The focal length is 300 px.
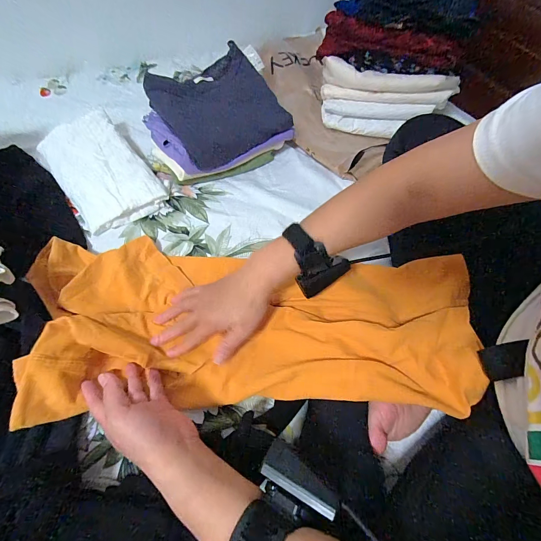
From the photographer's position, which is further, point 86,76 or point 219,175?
point 86,76

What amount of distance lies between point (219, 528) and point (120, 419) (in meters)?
0.120

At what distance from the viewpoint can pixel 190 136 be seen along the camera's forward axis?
0.517 meters

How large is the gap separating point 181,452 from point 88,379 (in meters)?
0.160

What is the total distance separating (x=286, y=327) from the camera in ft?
1.372

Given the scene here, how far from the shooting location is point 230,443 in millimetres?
356

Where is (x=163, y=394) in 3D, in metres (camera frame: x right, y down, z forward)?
(-0.128, 0.147, 0.362)

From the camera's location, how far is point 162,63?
0.769m

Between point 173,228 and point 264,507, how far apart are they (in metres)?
0.408

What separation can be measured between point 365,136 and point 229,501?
667 mm

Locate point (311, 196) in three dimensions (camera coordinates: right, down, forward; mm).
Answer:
(76, -139, 572)

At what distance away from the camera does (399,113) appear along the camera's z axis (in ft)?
2.046

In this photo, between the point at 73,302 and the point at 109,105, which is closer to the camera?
the point at 73,302

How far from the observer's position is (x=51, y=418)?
33.1 cm

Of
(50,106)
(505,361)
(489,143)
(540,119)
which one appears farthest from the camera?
(50,106)

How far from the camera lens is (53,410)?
32.6cm

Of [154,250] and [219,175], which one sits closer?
[154,250]

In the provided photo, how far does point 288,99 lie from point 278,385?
588 mm

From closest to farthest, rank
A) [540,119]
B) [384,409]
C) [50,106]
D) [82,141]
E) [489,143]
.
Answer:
[540,119] < [489,143] < [384,409] < [82,141] < [50,106]

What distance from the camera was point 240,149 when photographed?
0.546m

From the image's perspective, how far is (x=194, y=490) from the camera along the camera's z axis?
0.246 metres

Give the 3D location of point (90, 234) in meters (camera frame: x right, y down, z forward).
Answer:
(-0.291, -0.059, 0.482)

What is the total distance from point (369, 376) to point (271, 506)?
0.181 metres
